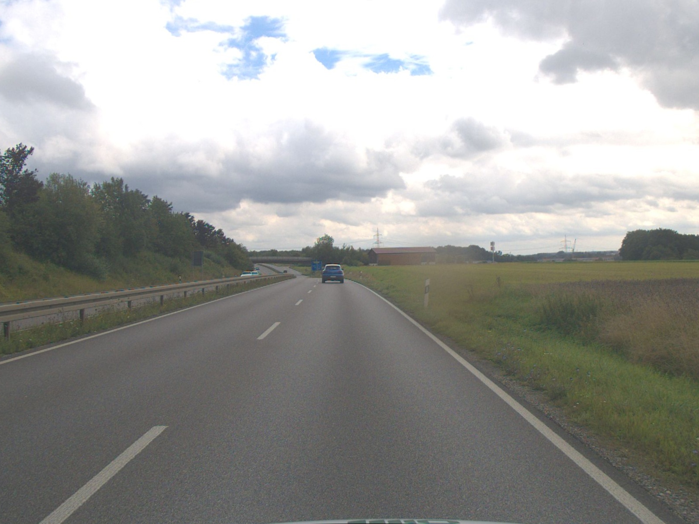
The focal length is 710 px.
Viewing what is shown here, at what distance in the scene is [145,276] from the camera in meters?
76.1

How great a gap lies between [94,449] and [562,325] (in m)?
13.6

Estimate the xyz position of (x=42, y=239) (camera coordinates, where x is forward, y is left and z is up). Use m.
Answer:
(54.74, 23.54, 1.63)

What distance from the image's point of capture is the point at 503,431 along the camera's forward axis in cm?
648

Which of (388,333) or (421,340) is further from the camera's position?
(388,333)

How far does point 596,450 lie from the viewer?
5.84 metres

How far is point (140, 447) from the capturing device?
5928 millimetres

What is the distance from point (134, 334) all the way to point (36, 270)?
40.7m

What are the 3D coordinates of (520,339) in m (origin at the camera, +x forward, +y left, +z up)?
(13.15, -3.20, -1.39)

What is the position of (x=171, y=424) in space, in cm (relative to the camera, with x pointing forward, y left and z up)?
(669, 167, -146)

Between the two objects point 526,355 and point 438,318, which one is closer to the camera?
point 526,355

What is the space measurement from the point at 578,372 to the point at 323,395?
3813 mm

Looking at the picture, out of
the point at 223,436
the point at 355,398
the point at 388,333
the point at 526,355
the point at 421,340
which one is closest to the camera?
the point at 223,436

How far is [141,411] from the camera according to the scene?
7385 mm

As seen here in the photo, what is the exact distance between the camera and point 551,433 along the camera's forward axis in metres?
6.40

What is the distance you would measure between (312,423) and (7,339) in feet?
28.1

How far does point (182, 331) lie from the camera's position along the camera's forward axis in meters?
16.1

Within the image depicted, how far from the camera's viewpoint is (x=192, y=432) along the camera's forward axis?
21.1ft

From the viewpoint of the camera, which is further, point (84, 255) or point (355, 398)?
point (84, 255)

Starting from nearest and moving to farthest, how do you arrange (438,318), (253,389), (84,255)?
(253,389) → (438,318) → (84,255)

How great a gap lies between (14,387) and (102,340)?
5583 millimetres

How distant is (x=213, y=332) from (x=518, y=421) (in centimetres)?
1008

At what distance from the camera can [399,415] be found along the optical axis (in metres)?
7.14
